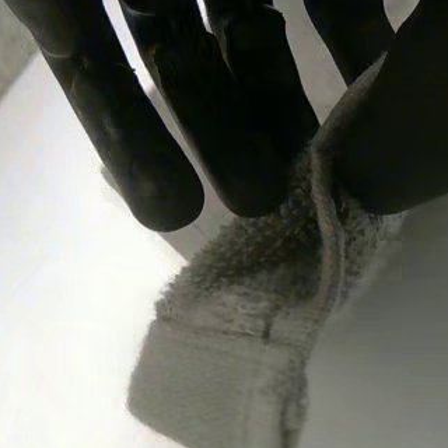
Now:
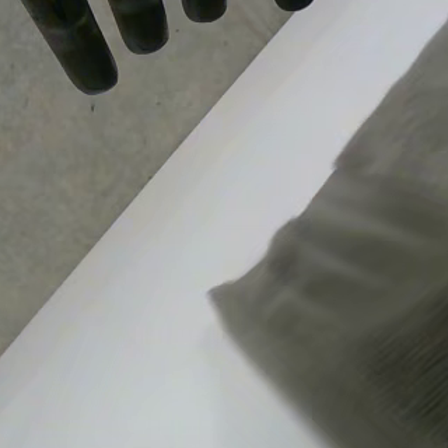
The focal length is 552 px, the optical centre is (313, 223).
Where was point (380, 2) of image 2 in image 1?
out of view
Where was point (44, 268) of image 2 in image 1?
out of view
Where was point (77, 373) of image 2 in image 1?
[20, 188]
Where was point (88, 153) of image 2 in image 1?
out of view
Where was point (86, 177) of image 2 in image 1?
out of view
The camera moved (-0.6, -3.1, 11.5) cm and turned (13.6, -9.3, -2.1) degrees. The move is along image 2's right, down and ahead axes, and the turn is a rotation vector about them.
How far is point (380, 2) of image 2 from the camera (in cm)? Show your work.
Same point in image 1: out of view, so can't triangulate
Depth by eye ≈ 47.9 cm
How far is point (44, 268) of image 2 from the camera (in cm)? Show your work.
Same point in image 1: out of view, so can't triangulate
Depth by eye ≈ 61.8 cm
